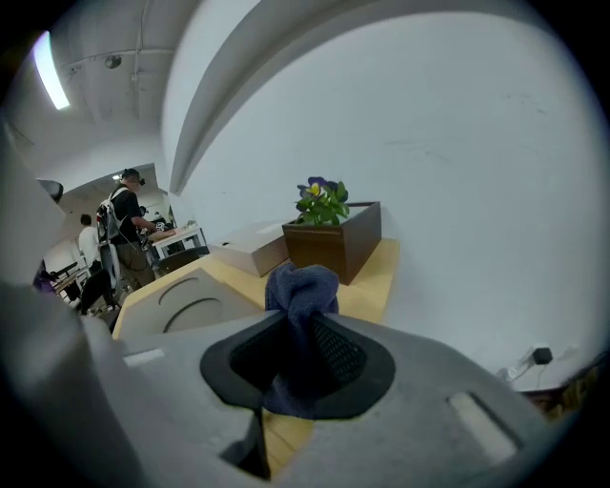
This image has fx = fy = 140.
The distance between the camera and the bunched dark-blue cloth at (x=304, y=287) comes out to 10 cm.
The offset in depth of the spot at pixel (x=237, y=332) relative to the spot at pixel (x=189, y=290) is -12 cm.
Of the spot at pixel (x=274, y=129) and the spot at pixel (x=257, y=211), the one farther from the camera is the spot at pixel (x=257, y=211).
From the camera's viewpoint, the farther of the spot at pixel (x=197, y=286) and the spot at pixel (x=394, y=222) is the spot at pixel (x=394, y=222).
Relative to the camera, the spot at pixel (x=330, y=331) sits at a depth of 8 cm.
